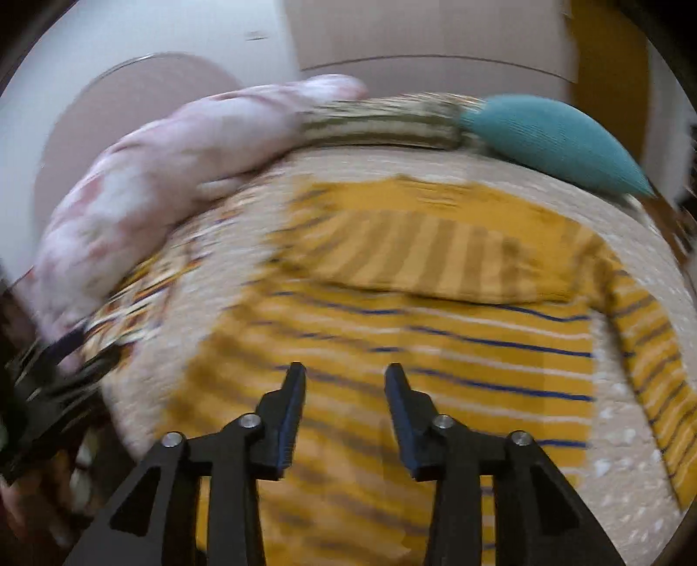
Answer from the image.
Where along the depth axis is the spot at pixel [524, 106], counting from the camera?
32.2 centimeters
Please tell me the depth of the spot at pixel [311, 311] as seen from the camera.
26.9 centimeters
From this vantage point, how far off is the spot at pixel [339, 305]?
26.6 centimeters
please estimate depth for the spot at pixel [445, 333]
22.1 centimeters
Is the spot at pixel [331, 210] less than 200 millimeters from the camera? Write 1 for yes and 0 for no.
0
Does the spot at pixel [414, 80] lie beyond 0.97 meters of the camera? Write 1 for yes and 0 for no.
1
